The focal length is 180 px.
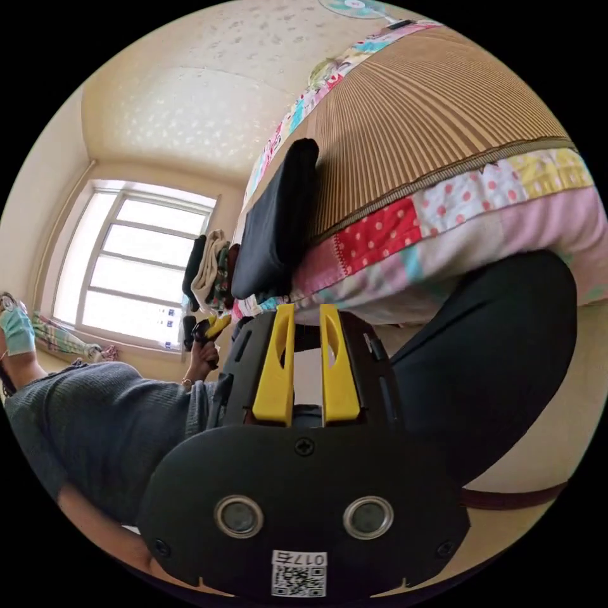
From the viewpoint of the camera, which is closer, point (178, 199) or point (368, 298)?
point (368, 298)

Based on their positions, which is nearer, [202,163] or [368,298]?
[368,298]

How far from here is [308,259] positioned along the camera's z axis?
27.5 centimetres

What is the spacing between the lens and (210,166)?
1.47 metres

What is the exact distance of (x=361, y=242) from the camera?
19.2cm

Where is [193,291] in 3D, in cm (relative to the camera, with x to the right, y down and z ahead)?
(-47.2, -8.4, 67.2)

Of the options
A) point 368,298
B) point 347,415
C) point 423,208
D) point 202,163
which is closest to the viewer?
point 347,415

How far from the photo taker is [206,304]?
0.75 m

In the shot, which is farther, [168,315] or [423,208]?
[168,315]

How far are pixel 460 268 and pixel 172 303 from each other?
2091mm

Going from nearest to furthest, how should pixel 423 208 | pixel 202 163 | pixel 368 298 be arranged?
pixel 423 208 → pixel 368 298 → pixel 202 163

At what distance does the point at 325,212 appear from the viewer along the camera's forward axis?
23.7cm

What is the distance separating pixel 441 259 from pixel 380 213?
78 millimetres

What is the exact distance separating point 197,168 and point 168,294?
1.51m

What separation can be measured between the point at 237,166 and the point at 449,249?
2248mm

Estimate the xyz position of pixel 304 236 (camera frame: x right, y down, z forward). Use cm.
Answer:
(0.1, -11.8, 27.0)

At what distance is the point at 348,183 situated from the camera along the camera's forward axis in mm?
202

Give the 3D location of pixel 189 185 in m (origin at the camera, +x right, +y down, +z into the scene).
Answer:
(-1.366, -1.483, 1.537)

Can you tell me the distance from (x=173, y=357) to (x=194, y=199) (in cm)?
180.1

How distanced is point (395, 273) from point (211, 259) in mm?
789

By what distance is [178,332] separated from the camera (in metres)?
1.56

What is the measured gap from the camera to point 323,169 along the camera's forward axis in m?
0.26

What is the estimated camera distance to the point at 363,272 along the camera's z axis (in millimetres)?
204
